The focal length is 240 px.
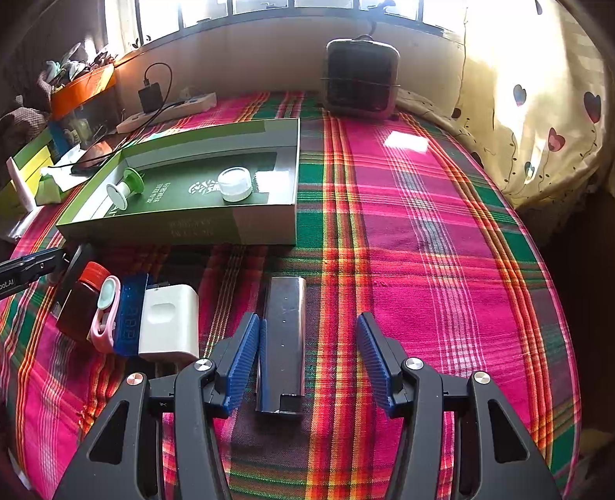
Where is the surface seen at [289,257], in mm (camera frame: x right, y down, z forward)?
(-12, 5, 155)

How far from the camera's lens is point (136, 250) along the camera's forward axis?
0.159m

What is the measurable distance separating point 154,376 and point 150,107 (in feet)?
1.845

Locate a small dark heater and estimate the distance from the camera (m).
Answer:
[360, 80], 0.284 m

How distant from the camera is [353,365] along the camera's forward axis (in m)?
0.110

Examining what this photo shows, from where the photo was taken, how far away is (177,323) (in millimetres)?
104

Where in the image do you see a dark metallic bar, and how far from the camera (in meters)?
[284, 343], 0.105 meters

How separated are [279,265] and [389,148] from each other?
21.3cm

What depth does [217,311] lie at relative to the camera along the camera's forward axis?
13.0 cm

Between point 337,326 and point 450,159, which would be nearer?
point 337,326

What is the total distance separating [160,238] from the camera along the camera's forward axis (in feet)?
0.504

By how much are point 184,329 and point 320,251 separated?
96mm

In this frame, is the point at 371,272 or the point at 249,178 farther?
the point at 249,178

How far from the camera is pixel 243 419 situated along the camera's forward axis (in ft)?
0.300

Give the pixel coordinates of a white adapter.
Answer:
(169, 322)

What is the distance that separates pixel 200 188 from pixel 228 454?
8.34 inches

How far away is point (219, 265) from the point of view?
0.151 metres

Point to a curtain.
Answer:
(541, 113)

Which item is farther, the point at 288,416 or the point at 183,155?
the point at 183,155

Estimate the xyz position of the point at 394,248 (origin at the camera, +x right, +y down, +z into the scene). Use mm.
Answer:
(61, -1, 160)

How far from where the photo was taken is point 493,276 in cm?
14.2
